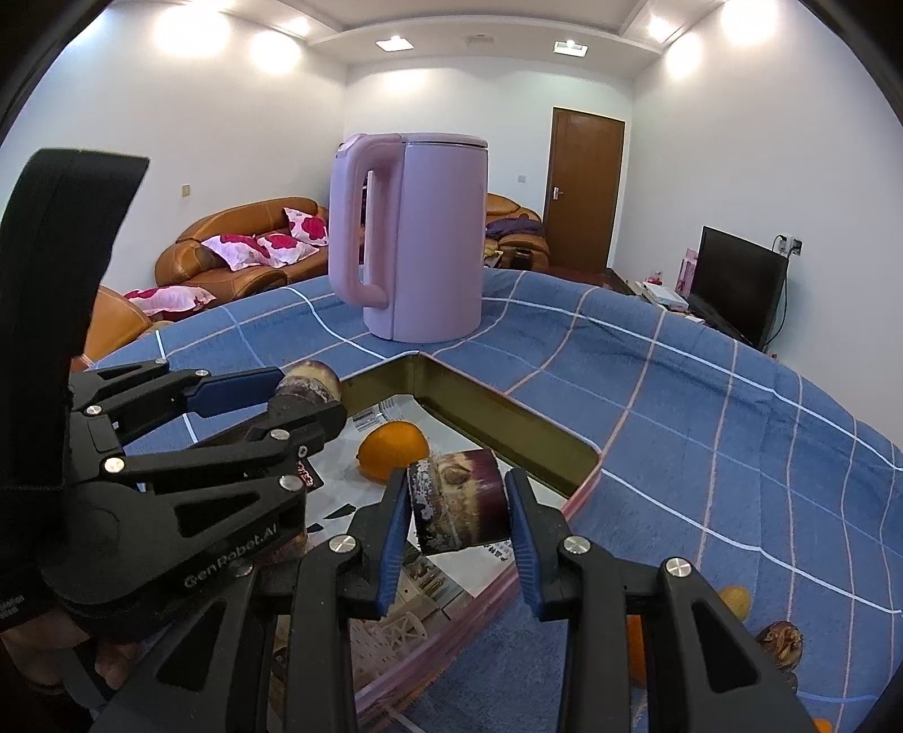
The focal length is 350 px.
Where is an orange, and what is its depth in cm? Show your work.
Location: (395, 449)
Edge pixels: (359, 470), (421, 430)
Apparent size = √((421 - 359)² + (470 - 430)²) = 74 px
Physical size ≈ 4.2 cm
Depth = focal length · physical size / apparent size = 350 · 4.2 / 74 = 19.9 cm
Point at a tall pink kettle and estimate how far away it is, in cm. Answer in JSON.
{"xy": [418, 243], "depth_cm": 30.3}
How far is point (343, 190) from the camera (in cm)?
23.7
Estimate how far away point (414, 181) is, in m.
0.269
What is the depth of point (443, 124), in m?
3.243
